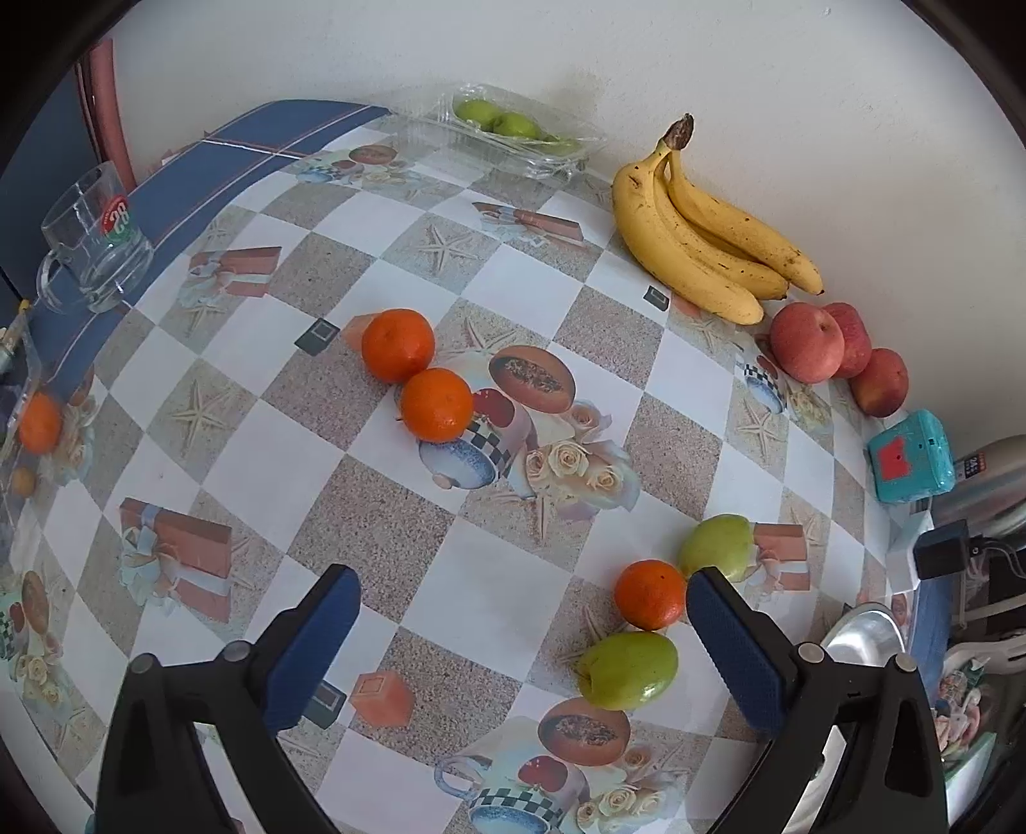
**Question:** What's the orange seen at 436,403's width?
a: 1.5 cm
b: 2.3 cm
c: 3.5 cm
**Answer:** c: 3.5 cm

**Question:** How far do you reckon the round brown fruit seen at 585,734 is from the green fruit seen at 625,670?
a: 8.4 cm
b: 5.3 cm
**Answer:** b: 5.3 cm

